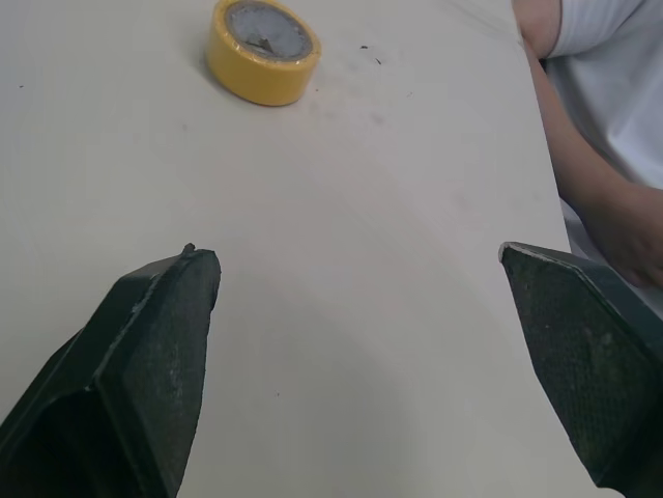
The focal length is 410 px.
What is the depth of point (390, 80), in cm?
23.1
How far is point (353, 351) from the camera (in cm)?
12.6
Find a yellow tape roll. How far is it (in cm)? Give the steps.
Position in the image: (263, 52)
Endpoints: (211, 27), (311, 74)
Size in the image = sqrt((311 - 211)^2 + (74 - 27)^2) = 110 px
Actual size: about 4.5 cm
Depth = focal length * actual size / size in the image = 410 * 4.5 / 110 = 16.8 cm
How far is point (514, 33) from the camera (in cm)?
36.6
